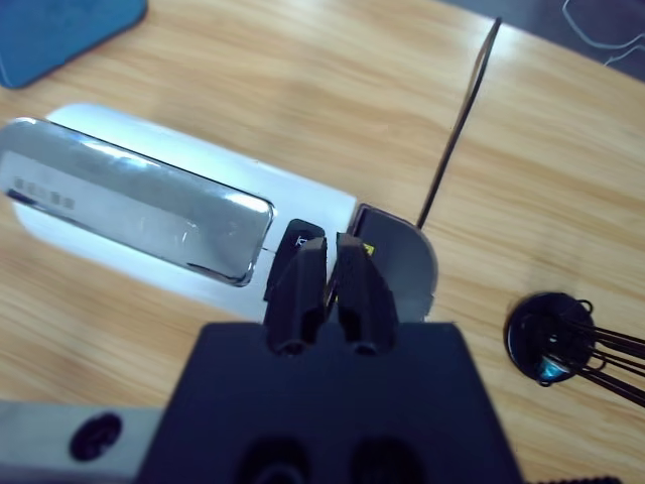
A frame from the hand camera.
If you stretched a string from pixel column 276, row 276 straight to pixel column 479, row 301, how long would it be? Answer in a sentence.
I get 30.8 cm.

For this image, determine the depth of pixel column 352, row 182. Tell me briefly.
38.0 cm from the camera.

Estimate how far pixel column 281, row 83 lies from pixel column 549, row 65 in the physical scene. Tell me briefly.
Straight line: 34.3 cm.

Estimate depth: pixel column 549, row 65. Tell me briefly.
About 37.4 cm.

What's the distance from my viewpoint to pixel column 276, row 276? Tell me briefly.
15.9 cm, roughly.

